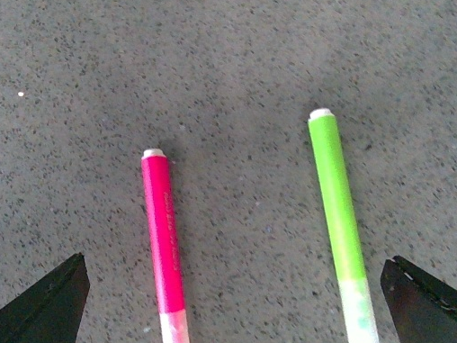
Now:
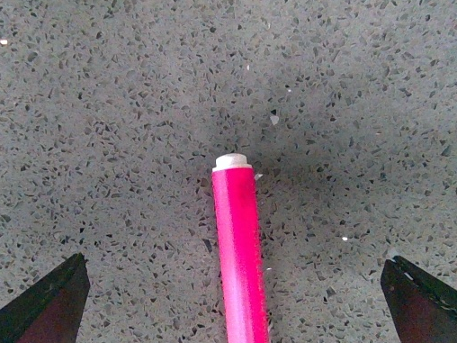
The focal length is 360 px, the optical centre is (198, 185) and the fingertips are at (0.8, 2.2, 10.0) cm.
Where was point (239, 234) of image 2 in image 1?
[159, 215]
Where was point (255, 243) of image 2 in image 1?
[169, 227]
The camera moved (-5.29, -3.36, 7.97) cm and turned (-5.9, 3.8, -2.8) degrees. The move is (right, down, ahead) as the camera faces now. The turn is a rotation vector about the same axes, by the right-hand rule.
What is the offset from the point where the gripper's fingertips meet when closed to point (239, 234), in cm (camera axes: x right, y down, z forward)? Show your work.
In image 1: (159, 215)
Lens distortion: small
Corrected for the turn = (159, 215) rotated by (5.9, -3.8, 2.8) degrees = (134, 175)
Parallax in x = 134 - 239 = -105 px
Pixels from centre = 134 - 198 = -64 px
Depth = (focal length × move right - pixels from centre × move ahead) / parallax = (360 × (-5.29) - (-64) × 7.97) / (-105) = (-1904.4 - (-510.08)) / (-105) = -1394.32 / (-105) = 13.3 cm
Right of the camera = (x - centre x) × depth / focal length = (239 - 198) × 13.3 / 360 = 1.5 cm
Down from the camera = (y - centre y) × depth / focal length = (234 - 185) × 13.3 / 360 = 1.8 cm
From the fingertips = (right, down, depth) - fingertips = (1.5, 1.8, 13.3) - (0.8, 2.2, 10.0) = (0.7, -0.4, 3.3) cm
Between the fingers? no
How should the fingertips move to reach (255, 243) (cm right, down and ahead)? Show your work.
In image 1: (169, 227)
Lens distortion: small
Corrected for the turn = (169, 227) rotated by (5.9, -3.8, 2.8) degrees = (144, 188)
Parallax in x = 144 - 255 = -111 px
Pixels from centre = 144 - 198 = -54 px
Depth = (focal length × move right - pixels from centre × move ahead) / parallax = (360 × (-5.29) - (-54) × 7.97) / (-111) = (-1904.4 - (-430.38)) / (-111) = -1474.02 / (-111) = 13.3 cm
Right of the camera = (x - centre x) × depth / focal length = (255 - 198) × 13.3 / 360 = 2.1 cm
Down from the camera = (y - centre y) × depth / focal length = (243 - 185) × 13.3 / 360 = 2.1 cm
From the fingertips = (right, down, depth) - fingertips = (2.1, 2.1, 13.3) - (0.8, 2.2, 10.0) = (1.3, -0.1, 3.3) cm
Between the fingers? no
